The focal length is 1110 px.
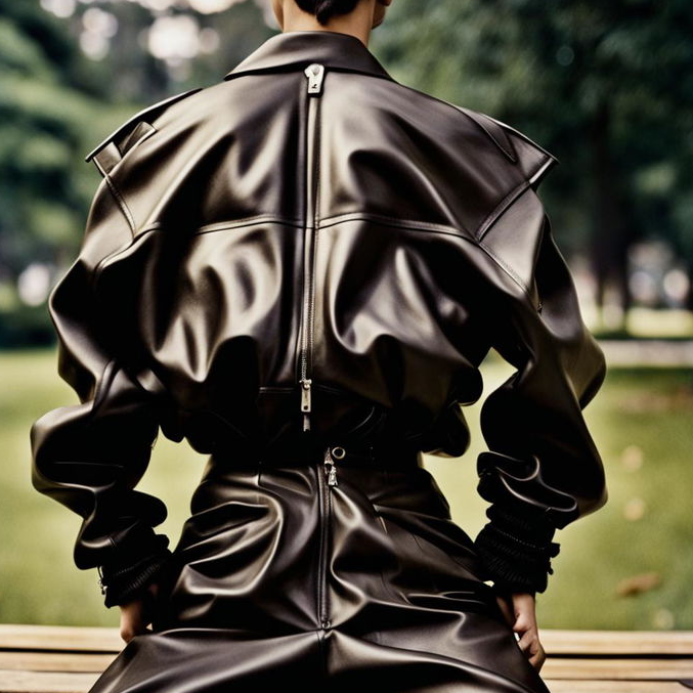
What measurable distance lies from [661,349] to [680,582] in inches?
83.0

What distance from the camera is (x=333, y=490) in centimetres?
164

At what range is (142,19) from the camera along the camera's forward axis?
17.9 ft

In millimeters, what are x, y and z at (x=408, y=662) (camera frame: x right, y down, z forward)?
(85, 432, 1512)

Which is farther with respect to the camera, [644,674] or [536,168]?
[644,674]

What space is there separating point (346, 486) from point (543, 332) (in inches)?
14.9

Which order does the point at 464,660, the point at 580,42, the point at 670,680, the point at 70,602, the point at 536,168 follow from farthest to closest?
the point at 580,42, the point at 70,602, the point at 670,680, the point at 536,168, the point at 464,660

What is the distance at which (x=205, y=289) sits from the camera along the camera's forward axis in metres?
1.69

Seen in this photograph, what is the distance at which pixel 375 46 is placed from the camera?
591cm

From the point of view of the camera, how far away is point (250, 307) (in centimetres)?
163

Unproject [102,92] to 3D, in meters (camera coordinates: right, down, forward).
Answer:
(-1.30, -1.35, 5.86)

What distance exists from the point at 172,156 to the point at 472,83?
411cm

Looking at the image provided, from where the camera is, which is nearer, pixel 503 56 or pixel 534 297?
pixel 534 297

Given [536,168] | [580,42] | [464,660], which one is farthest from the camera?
[580,42]

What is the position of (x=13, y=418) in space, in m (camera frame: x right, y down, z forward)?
(-1.70, 0.37, 5.61)

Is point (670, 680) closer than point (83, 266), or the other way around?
point (83, 266)

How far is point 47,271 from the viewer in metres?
6.52

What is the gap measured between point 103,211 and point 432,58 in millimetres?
4074

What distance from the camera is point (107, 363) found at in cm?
171

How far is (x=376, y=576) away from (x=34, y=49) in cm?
488

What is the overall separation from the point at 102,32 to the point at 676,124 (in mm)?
2986

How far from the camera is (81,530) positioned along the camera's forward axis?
5.51 ft

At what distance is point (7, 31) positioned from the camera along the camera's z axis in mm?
5617
